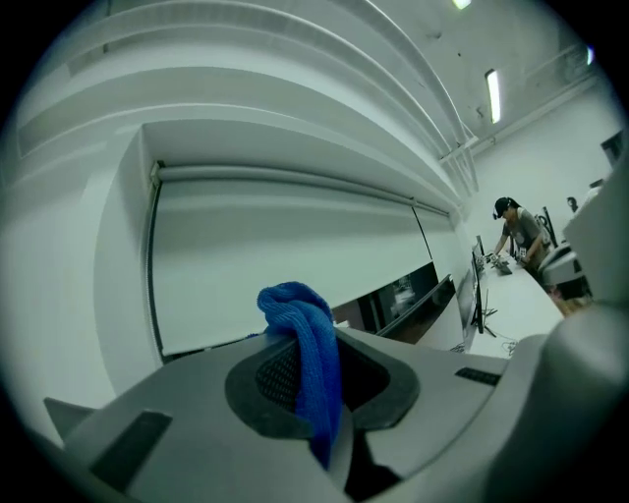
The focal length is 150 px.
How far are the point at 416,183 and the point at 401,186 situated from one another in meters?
0.141

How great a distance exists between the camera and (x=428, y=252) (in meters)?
1.164

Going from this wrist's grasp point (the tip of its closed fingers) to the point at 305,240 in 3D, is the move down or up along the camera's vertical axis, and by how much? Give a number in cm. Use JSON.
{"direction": "up", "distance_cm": 10.4}

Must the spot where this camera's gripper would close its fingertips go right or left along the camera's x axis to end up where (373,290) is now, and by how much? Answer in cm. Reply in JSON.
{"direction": "right", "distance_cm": 27.7}

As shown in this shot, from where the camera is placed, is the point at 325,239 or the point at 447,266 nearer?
the point at 325,239

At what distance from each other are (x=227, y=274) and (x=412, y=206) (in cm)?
159.7

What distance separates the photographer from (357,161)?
673mm

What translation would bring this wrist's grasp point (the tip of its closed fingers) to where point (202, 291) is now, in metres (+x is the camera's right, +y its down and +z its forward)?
(-0.341, 0.060, 0.259)

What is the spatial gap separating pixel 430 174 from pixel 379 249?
1215 millimetres

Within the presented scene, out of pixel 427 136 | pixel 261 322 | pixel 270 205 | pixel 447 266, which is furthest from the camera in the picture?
pixel 447 266

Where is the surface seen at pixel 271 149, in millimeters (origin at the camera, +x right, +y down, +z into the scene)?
(-172, -402, 497)

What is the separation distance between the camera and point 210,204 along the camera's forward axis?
1.467 feet

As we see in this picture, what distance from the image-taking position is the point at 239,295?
417mm

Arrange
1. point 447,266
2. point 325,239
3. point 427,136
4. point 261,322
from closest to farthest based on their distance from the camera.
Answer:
point 261,322
point 325,239
point 427,136
point 447,266

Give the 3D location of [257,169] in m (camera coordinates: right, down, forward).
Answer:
(-0.235, -0.339, 0.534)

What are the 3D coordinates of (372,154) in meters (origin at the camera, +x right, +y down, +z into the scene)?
(0.308, -0.531, 0.687)

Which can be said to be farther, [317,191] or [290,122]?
[317,191]

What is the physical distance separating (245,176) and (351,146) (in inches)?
19.27

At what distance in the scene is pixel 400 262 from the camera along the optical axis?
875 millimetres

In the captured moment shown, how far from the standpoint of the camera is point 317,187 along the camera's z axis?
0.718 meters

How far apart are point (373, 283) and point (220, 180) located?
818 mm

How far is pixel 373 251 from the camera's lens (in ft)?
2.531

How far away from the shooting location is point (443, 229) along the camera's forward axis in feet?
5.698

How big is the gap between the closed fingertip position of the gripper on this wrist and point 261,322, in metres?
0.395

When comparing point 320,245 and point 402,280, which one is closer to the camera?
point 320,245

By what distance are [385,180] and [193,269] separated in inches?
44.05

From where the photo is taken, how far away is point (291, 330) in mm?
88
